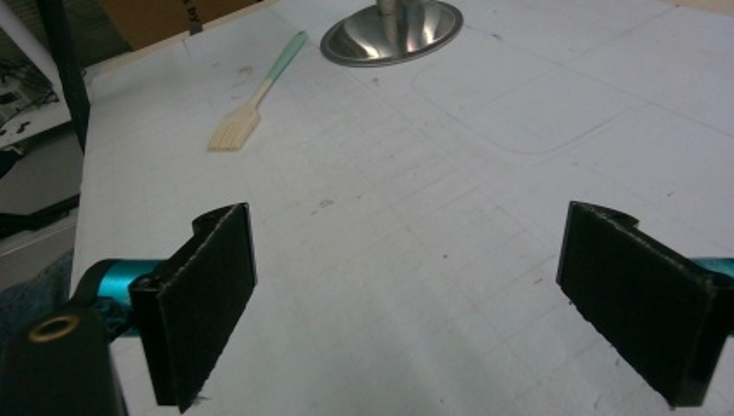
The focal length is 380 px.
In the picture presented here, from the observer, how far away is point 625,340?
0.232 ft

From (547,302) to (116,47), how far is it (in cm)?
288.3

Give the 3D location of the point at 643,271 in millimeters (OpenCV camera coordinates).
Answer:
(48, 11, 65)

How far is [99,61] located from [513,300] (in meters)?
2.809

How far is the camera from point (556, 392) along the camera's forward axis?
14.1 cm

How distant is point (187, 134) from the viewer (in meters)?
0.330

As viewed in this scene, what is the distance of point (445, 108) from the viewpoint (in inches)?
11.00

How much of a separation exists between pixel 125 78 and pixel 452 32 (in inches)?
15.15

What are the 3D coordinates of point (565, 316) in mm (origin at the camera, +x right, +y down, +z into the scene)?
(85, 47, 160)

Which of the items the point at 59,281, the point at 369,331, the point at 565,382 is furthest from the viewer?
the point at 59,281

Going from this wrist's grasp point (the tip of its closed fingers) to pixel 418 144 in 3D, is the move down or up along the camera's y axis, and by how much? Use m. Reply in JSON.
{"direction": "up", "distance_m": 0.049}

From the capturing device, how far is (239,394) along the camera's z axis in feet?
0.542

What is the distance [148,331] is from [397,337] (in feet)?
0.404

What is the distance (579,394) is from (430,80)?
0.246 meters

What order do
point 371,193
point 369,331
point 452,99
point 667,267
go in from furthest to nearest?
1. point 452,99
2. point 371,193
3. point 369,331
4. point 667,267

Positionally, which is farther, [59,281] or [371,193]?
[59,281]

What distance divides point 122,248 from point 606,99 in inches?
13.26

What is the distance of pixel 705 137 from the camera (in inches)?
8.34

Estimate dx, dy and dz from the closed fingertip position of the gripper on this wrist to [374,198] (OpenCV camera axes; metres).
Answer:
(-0.004, -0.012, 0.118)

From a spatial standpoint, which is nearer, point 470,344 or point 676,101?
point 470,344

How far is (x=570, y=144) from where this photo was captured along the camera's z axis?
0.750ft

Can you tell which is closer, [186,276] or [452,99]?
[186,276]

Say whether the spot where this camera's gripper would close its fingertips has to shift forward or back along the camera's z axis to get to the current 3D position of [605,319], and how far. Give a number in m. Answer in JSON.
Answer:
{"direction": "back", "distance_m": 0.037}

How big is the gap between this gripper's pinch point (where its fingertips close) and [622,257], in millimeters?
58

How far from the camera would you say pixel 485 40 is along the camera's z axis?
0.337 m

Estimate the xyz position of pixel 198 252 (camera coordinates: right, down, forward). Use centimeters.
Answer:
(-3.3, 0.9, 7.3)

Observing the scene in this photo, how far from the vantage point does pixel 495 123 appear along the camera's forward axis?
256 millimetres
